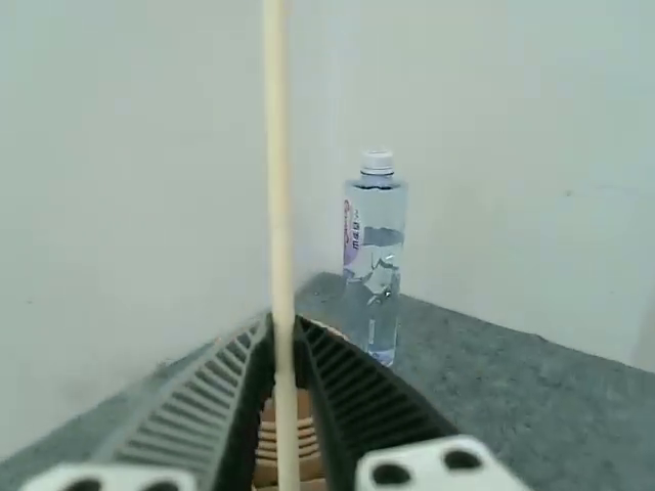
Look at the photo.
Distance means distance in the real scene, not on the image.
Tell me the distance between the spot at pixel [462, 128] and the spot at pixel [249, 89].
About 24.9 centimeters.
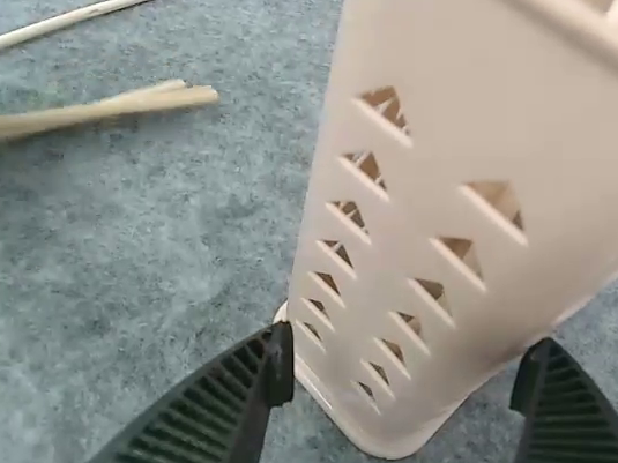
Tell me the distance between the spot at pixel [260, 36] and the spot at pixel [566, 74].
About 24.3 centimeters.
